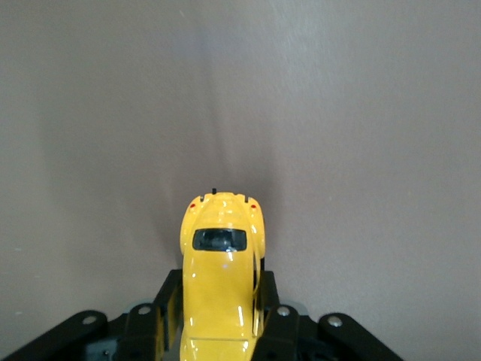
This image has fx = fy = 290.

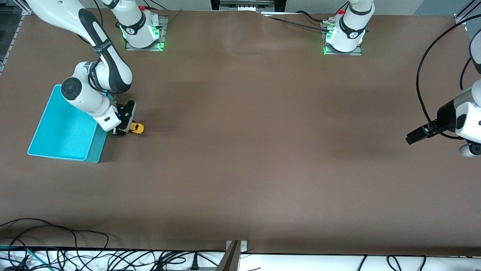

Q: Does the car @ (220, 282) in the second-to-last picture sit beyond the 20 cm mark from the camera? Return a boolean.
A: false
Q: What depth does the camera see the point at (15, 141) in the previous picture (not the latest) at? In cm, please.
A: 18.2 cm from the camera.
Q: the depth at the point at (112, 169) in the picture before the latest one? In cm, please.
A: Roughly 18.2 cm.
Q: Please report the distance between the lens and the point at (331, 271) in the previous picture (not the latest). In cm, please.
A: Its depth is about 18.2 cm.
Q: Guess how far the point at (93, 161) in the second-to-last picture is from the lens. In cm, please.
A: Depth: 18.2 cm.
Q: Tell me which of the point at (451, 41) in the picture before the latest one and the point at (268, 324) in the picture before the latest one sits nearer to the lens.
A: Going with the point at (268, 324) in the picture before the latest one.
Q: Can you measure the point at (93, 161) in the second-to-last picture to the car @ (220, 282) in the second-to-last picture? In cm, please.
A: Roughly 11.0 cm.
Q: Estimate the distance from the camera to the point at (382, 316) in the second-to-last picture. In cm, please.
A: The point at (382, 316) in the second-to-last picture sits about 18.2 cm away.
